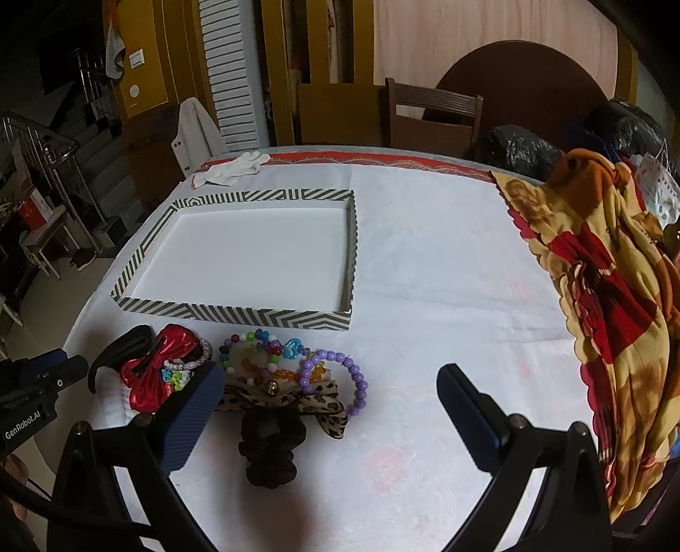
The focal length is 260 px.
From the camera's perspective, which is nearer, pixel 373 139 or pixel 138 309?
pixel 138 309

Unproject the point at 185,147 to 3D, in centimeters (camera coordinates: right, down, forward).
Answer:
(-59.8, -59.9, 84.4)

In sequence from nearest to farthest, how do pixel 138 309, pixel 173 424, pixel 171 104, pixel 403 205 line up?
1. pixel 173 424
2. pixel 138 309
3. pixel 403 205
4. pixel 171 104

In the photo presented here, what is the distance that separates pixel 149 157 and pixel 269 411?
121.2cm

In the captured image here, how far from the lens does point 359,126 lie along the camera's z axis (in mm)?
882

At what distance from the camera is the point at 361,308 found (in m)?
0.291

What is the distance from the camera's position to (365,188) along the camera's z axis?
1.495ft

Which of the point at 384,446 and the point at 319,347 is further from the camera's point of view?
the point at 319,347

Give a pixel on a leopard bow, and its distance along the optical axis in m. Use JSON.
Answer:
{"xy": [306, 401], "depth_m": 0.195}

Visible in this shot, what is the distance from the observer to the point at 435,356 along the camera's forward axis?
250 millimetres

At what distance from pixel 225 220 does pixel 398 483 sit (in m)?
0.435

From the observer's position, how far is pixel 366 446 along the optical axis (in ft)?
0.653

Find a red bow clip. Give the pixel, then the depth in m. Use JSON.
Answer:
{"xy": [157, 365], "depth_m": 0.221}

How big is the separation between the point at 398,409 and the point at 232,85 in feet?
4.088

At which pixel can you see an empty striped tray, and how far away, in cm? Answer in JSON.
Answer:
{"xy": [238, 316], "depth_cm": 26.3}

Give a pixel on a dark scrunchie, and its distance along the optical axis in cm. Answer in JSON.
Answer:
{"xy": [268, 446], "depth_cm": 18.2}

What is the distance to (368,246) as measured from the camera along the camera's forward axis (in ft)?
1.163

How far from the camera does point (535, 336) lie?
9.95 inches

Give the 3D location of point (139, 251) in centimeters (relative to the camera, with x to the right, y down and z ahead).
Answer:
(-29.8, -6.2, 32.7)

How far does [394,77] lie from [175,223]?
1.055 meters

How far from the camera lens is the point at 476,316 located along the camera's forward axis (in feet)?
0.910
